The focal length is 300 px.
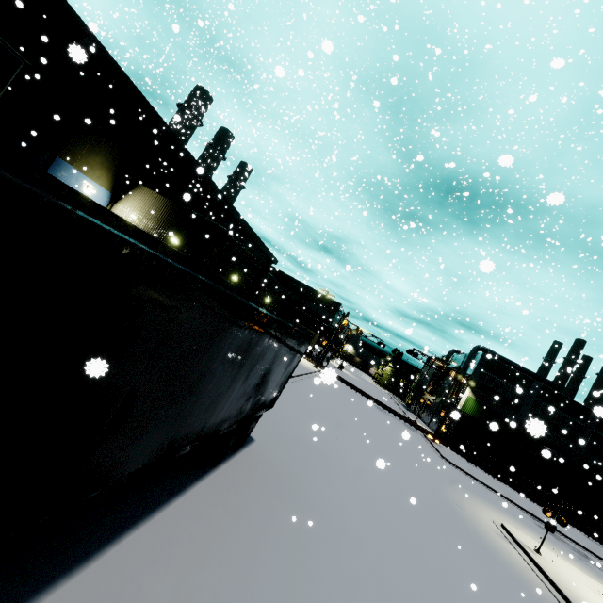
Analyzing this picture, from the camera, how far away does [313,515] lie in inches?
307

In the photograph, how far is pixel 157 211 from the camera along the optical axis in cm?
1897

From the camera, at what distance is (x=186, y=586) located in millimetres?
4312

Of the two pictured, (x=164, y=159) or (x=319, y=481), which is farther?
(x=164, y=159)

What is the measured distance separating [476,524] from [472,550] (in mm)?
4514

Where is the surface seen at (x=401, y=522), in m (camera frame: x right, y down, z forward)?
(3.48, 7.67, 10.46)

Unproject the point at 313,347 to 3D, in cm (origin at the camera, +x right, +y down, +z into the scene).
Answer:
(193, 748, 4934)

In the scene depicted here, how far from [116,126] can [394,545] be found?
23.8 meters

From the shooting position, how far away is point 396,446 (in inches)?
891

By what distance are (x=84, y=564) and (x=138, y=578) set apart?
709 millimetres

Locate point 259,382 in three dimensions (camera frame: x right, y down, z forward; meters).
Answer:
(-0.99, 1.93, 7.12)

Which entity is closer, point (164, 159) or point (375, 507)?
point (375, 507)

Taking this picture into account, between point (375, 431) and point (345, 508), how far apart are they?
15329mm

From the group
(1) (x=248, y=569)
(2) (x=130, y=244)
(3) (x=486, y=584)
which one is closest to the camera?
(2) (x=130, y=244)

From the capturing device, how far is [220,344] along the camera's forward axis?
425 cm

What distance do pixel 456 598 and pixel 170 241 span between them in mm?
19637

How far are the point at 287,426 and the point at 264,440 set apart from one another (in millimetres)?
2917

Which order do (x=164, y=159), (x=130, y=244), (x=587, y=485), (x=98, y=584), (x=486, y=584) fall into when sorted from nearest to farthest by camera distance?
(x=130, y=244), (x=98, y=584), (x=486, y=584), (x=164, y=159), (x=587, y=485)

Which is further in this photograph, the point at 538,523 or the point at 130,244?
the point at 538,523

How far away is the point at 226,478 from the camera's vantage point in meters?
7.25

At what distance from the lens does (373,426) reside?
25203 mm

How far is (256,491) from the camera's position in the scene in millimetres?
7434

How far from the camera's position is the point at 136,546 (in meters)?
4.44
